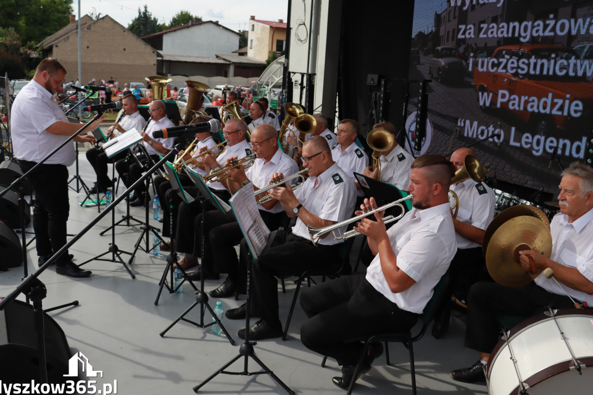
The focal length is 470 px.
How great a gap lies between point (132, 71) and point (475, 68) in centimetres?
4447

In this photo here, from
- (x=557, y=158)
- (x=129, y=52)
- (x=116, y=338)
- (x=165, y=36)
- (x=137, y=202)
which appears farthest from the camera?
(x=165, y=36)

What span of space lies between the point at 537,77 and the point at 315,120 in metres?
2.68

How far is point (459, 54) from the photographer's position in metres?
6.59

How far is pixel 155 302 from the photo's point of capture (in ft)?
14.3

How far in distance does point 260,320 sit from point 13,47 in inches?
1465

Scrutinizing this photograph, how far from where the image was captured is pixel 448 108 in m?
6.80

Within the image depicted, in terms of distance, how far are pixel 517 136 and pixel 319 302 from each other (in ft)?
12.1

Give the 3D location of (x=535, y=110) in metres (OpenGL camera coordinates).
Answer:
(2.74, 1.00, -5.42)

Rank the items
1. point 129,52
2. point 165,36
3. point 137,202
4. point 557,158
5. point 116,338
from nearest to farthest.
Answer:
point 116,338 → point 557,158 → point 137,202 → point 129,52 → point 165,36

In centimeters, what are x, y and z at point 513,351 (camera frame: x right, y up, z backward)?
(115, -82, -253)

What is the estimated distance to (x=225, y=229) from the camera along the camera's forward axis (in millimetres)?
4617

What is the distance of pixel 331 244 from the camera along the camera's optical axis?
12.8 feet

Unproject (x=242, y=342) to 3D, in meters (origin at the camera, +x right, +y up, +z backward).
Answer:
(-0.44, -1.17, -3.82)

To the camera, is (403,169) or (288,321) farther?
(403,169)

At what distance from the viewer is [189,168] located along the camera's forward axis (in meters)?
3.73

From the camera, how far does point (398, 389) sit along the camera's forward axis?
3302mm

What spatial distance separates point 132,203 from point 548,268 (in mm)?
6358

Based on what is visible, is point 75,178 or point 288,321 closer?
point 288,321

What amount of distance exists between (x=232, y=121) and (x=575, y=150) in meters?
3.77

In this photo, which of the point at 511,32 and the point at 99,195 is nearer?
the point at 511,32

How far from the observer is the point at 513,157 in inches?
227

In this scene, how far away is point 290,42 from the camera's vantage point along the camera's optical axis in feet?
35.0
